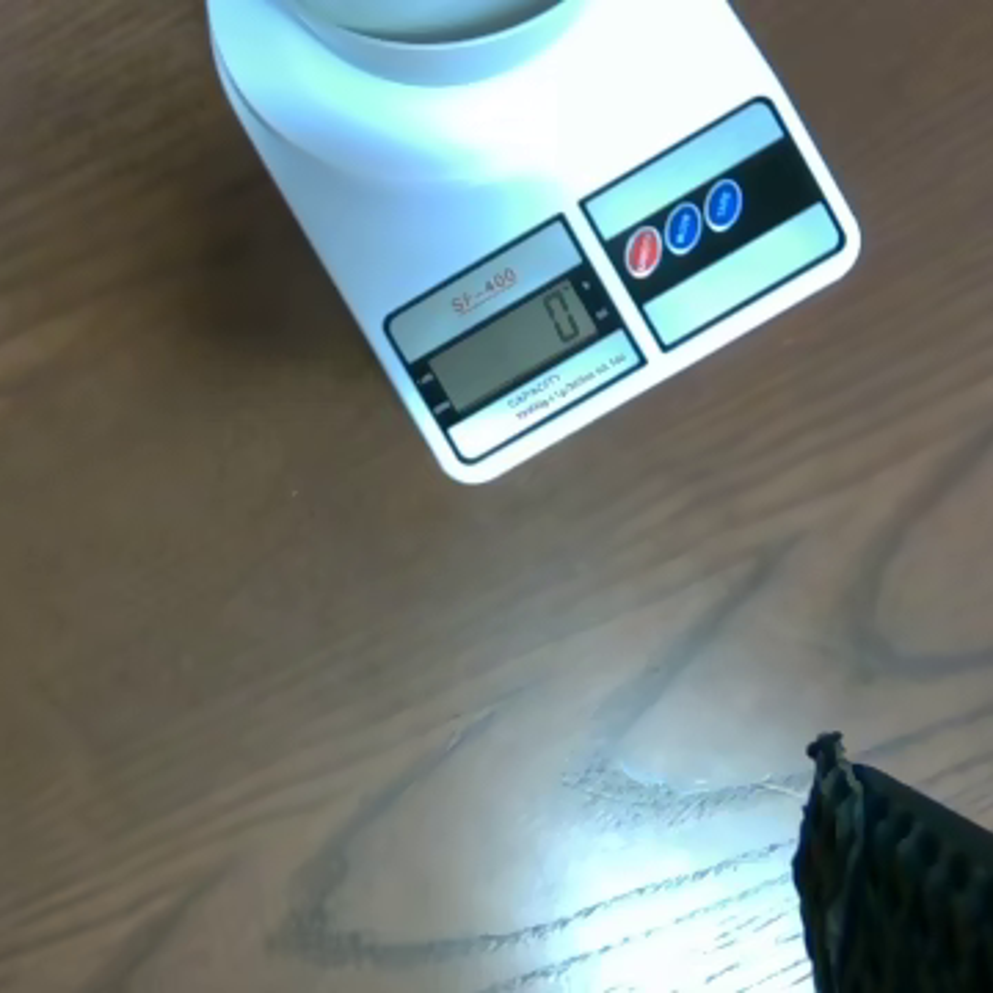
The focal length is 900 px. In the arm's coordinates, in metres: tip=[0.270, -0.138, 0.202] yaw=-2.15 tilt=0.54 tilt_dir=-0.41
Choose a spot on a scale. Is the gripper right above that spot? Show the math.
Scale: at (555, 180)
Going straight down, the gripper lands at: (444, 644)
Gap right in the picture ≈ 0.035 m
Gap up in the picture ≈ 0.147 m
Picture right, in the arm's axes = (cos(yaw), sin(yaw)) = (cos(-2.15), sin(-2.15)) = (-0.547, -0.837)
Picture up, in the arm's axes = (-sin(yaw), cos(yaw)) = (0.837, -0.547)
Move = gap right × picture right + gap up × picture up = 0.035 × (-0.547, -0.837) + 0.147 × (0.837, -0.547) = (0.104, -0.110) m
Target = tip + move = (0.270, -0.138) + (0.104, -0.110) = (0.374, -0.248) m
Length of the move = √(0.104² + (-0.110)²) = 0.151 m
Lined up (within 0.02 m)? 0.151 ≥ 0.02, so no
